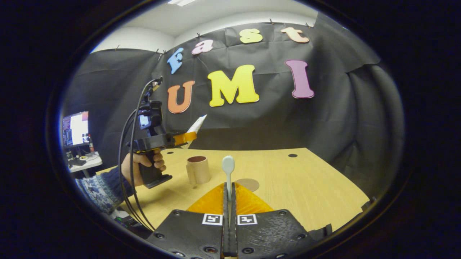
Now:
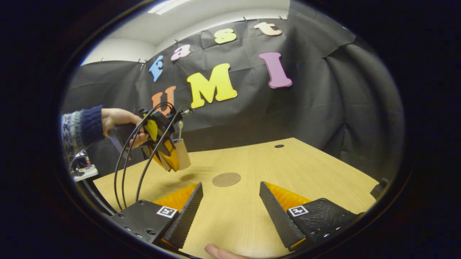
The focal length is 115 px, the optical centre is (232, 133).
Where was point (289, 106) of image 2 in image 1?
[308, 117]
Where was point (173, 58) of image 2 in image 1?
[194, 52]
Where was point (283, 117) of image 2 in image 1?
[300, 127]
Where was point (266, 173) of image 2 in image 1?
[282, 183]
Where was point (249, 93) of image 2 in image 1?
[271, 99]
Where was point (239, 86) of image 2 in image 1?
[262, 91]
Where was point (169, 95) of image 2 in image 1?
[187, 90]
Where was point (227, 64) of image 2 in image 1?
[252, 66]
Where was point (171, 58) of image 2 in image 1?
[192, 52]
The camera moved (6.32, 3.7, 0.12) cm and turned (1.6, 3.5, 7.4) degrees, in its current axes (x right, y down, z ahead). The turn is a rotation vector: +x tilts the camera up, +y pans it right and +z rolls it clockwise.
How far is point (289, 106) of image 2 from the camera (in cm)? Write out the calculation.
Match in image 1: (308, 117)
Lens distortion: too large to triangulate
Depth by eye: about 63.1 cm
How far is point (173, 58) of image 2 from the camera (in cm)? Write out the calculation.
Match in image 1: (194, 52)
Lens distortion: too large to triangulate
Depth by eye: about 79.6 cm
